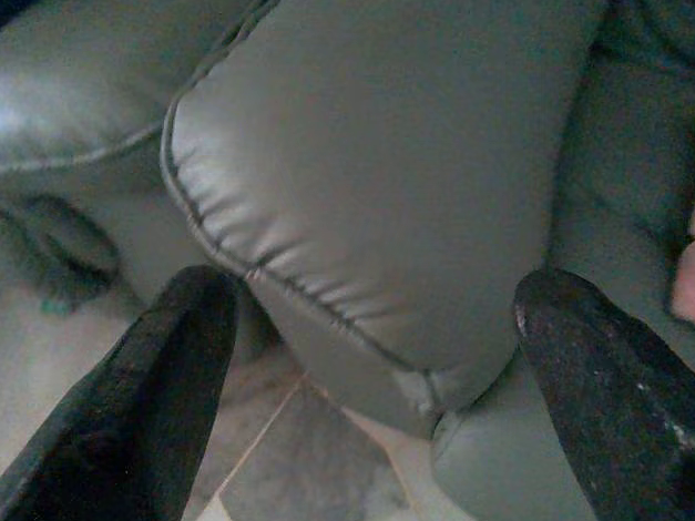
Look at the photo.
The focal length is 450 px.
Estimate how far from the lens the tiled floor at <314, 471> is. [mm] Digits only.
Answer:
695
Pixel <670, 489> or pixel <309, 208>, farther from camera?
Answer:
pixel <309, 208>
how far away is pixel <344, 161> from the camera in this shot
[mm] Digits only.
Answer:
230
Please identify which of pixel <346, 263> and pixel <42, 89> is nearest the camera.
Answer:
pixel <346, 263>
